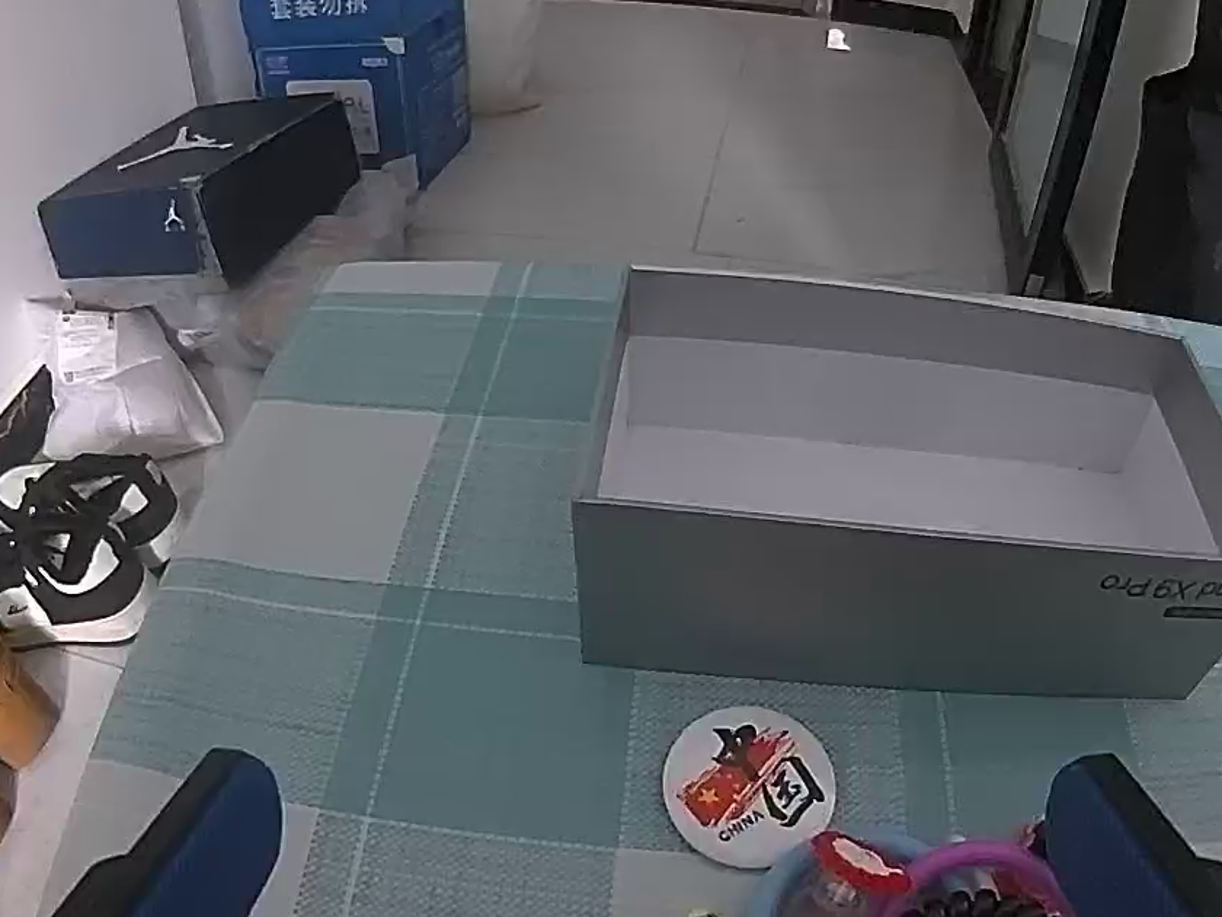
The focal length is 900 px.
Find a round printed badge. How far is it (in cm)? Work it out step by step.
Pixel: (745, 779)
Opposite edges: (702, 716), (789, 849)
Span in pixels = sqrt((789 - 702)^2 + (849 - 716)^2) = 159 px
Actual span ≈ 4.0 cm
Depth = focal length * actual span / span in pixels = 900 * 4.0 / 159 = 22.6 cm
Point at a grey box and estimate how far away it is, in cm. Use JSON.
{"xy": [834, 483], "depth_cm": 28.3}
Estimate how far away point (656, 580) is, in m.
0.209
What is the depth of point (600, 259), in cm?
118.6
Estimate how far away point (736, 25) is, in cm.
202.8
